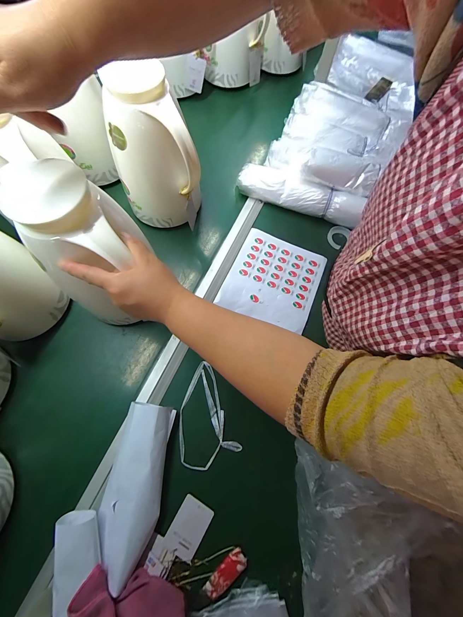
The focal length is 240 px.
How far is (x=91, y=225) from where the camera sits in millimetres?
273

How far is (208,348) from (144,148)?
350mm

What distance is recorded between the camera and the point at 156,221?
52.8 centimetres

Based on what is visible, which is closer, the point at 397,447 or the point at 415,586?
the point at 397,447

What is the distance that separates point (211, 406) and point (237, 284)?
0.245 meters

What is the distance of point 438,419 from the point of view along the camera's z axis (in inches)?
6.08

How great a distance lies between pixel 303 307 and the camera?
501 mm

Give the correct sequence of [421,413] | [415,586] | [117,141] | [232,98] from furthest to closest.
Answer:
1. [232,98]
2. [415,586]
3. [117,141]
4. [421,413]

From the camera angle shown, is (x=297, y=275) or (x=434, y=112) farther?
(x=297, y=275)

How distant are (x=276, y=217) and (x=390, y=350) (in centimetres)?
44.1

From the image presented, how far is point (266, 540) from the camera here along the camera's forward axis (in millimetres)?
366

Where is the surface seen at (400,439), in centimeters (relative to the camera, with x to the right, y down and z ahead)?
(11.8, 9.1, 16.8)

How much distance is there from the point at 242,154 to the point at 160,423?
0.685 m

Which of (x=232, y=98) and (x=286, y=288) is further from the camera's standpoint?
(x=232, y=98)

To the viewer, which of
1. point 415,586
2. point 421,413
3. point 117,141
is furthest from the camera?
point 415,586

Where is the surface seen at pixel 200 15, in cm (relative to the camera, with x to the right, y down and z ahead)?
(-2.7, -25.9, 21.3)

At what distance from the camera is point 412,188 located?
0.730 ft

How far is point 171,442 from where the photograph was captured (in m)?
0.393

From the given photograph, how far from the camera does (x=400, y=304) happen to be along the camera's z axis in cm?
21.6

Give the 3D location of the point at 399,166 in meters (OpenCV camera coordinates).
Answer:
(0.170, -0.143, 0.243)

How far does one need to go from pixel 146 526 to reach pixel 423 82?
0.601 metres

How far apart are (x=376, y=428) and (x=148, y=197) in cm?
49.9

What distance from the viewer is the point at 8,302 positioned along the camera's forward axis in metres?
0.374
